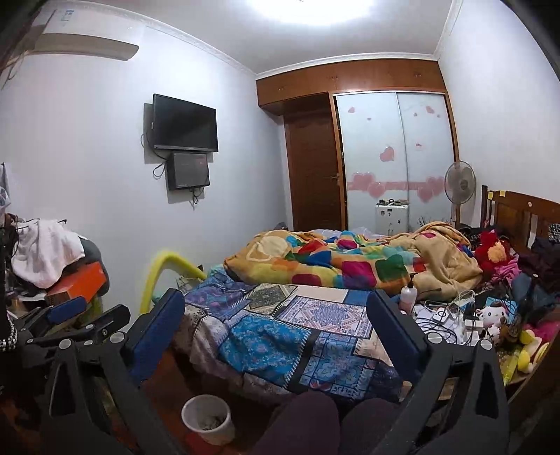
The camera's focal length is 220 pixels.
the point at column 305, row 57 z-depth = 2.1 meters
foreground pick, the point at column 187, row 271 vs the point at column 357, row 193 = the point at column 187, row 271
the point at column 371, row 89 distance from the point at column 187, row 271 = 2.8 meters
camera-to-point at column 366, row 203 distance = 2.4 meters
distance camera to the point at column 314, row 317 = 0.7 meters
